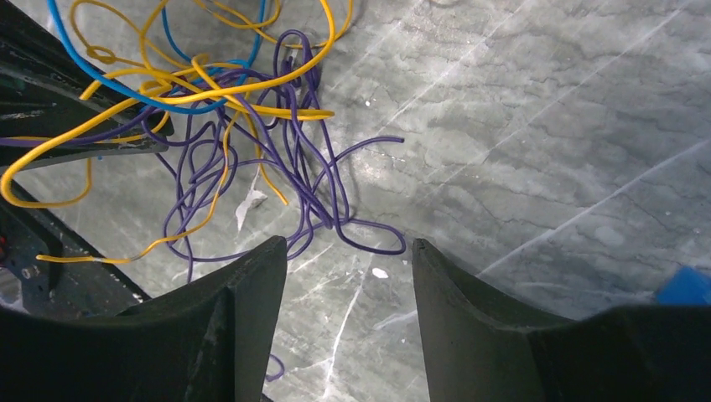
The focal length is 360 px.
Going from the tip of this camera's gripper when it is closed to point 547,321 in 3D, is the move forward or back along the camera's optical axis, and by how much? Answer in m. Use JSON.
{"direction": "back", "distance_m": 0.085}

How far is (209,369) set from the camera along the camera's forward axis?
0.243 ft

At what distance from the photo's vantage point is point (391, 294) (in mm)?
182

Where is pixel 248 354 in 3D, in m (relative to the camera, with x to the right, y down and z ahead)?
(-0.031, 0.042, 0.099)

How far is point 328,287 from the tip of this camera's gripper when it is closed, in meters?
0.058

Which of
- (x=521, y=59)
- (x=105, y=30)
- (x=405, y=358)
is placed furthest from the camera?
(x=105, y=30)

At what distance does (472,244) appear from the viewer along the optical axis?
0.520 ft

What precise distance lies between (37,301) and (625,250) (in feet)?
1.494

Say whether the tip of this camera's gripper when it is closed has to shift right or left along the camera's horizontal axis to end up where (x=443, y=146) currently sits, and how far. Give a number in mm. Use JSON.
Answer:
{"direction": "right", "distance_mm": 40}

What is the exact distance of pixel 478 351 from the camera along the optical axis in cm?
6.3

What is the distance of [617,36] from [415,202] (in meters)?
0.094

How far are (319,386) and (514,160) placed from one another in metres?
0.175

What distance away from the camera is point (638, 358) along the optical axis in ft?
0.103

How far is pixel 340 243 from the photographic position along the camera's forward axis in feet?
0.613

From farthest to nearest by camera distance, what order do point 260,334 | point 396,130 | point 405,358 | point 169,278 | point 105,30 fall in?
point 169,278, point 105,30, point 405,358, point 396,130, point 260,334

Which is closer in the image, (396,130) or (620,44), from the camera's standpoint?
(620,44)

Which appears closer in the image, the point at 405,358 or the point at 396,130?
the point at 396,130

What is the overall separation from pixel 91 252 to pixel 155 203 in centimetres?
10.5

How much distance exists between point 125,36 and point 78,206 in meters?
0.147

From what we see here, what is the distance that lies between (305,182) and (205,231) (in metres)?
0.086

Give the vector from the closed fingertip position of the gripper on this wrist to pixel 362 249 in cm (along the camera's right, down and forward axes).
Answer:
(0.6, 0.7, 3.3)

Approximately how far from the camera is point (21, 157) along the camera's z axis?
5.45 inches

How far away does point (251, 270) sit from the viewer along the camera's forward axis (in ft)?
0.338

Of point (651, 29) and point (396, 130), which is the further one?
point (396, 130)

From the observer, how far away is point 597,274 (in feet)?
0.461

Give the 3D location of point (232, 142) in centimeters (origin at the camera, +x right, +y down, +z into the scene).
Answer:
(-7.1, -3.1, 20.0)

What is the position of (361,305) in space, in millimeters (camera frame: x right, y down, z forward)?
(0, 56, 192)
